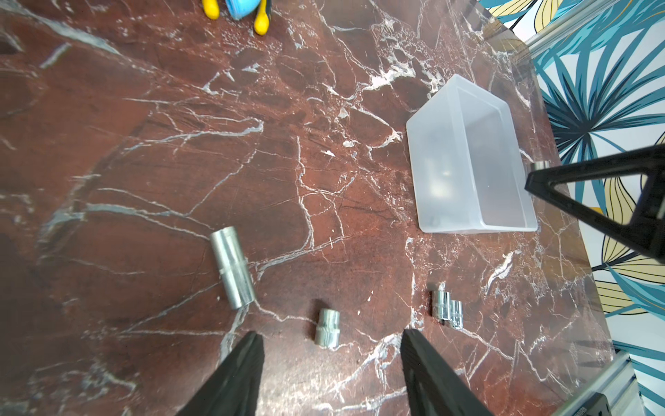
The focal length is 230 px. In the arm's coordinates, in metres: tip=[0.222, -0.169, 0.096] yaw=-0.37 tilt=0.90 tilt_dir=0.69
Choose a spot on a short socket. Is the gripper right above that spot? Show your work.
Short socket: pixel (326, 338)
Spot straight below the gripper: (268, 313)
Error right in the image ~ 0.039 m
Error up in the image ~ -0.017 m
Image right, in the arm's axes = (cos(yaw), sin(yaw)) = (cos(-0.37), sin(-0.37)) = (0.932, -0.362)
Image up, in the arm's axes = (-sin(yaw), cos(yaw)) = (0.362, 0.932)
Move = error right * image right + error up * image up = 0.039 * (0.932, -0.362) + (-0.017) * (0.362, 0.932) = (0.030, -0.030) m
Target = tip + move = (0.222, -0.169) + (0.030, -0.030) = (0.252, -0.199) m
Length of the move = sqrt(0.030**2 + (-0.030)**2) = 0.042 m
Lined up (within 0.02 m)? 0.042 >= 0.02, so no
